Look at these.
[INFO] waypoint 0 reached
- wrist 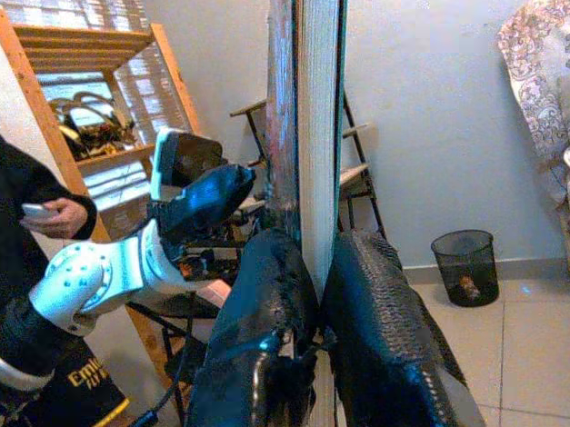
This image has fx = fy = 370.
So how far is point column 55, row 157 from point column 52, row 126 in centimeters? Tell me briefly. Just about 9.4 centimetres.
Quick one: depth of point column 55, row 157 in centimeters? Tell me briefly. Point column 55, row 157 sits about 103.8 centimetres away.
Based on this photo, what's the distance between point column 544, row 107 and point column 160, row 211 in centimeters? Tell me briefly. Somewhere around 130.6 centimetres.
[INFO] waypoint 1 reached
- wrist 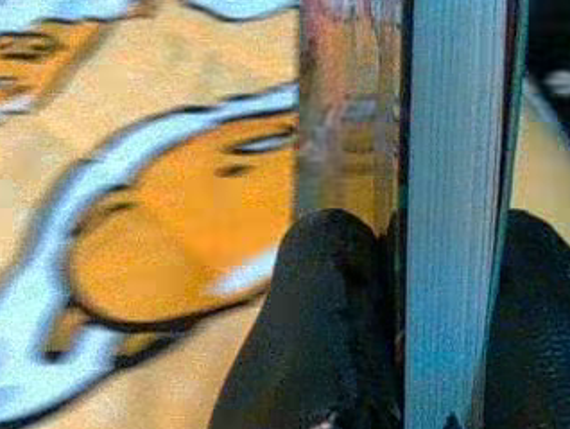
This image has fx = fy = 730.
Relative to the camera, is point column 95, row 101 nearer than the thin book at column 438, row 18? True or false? False
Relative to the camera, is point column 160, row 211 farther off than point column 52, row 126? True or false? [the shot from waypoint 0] False
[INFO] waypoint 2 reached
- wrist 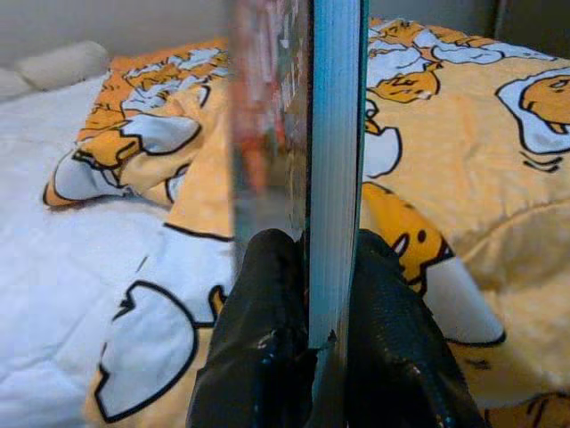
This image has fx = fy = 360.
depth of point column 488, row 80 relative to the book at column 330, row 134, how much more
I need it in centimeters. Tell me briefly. Around 51.6 centimetres deeper.
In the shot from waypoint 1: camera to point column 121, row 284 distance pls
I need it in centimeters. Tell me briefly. Maybe 32.5 centimetres.
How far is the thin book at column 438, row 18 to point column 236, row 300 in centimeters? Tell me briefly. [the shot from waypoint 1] I get 25.6 centimetres.
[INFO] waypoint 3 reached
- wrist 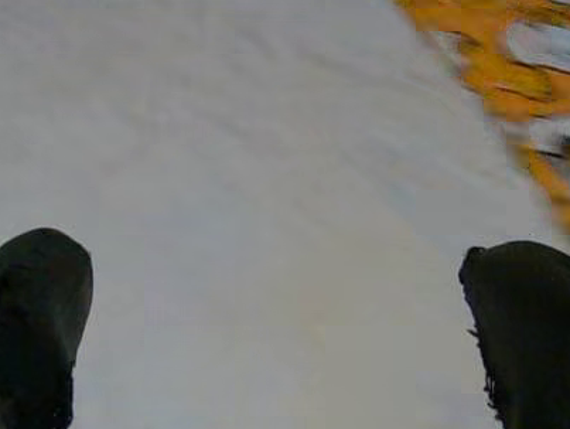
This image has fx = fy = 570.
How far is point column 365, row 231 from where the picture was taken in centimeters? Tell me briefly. The depth is 41.3 centimetres.
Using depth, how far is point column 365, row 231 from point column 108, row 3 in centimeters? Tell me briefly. My estimate is 58.9 centimetres.
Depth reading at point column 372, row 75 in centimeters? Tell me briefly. Approximately 64.0 centimetres.
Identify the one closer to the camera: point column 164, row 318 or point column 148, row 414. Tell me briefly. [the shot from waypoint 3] Point column 148, row 414, I think.
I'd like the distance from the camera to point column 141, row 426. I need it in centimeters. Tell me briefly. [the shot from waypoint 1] Maybe 28.0 centimetres.
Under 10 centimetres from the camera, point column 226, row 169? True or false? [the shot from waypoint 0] False
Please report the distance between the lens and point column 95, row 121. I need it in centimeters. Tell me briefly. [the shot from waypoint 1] It's roughly 42.1 centimetres from the lens.
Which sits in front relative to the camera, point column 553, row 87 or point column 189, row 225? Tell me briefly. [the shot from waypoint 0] Looks like point column 189, row 225.
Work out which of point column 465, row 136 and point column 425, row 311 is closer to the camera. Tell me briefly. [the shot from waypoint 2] Going with point column 425, row 311.
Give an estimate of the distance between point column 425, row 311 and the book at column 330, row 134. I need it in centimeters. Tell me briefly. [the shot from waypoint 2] Roughly 3.6 centimetres in a straight line.
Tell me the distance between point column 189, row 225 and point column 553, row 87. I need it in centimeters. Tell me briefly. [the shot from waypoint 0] Looks like 133.6 centimetres.
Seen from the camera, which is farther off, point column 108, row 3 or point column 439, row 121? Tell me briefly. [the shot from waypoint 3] Point column 108, row 3, it's more distant.
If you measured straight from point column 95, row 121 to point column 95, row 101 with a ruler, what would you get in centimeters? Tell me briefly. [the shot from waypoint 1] ~2.3 centimetres
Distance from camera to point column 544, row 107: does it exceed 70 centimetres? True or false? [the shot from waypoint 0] True
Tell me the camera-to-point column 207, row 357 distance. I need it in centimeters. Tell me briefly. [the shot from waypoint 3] It's roughly 31.3 centimetres from the lens.
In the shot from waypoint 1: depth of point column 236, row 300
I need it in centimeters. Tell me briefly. About 30.9 centimetres from the camera.
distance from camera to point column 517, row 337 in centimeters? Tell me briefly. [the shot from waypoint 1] The depth is 6.4 centimetres.
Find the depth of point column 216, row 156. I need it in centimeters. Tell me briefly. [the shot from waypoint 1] Around 37.6 centimetres.
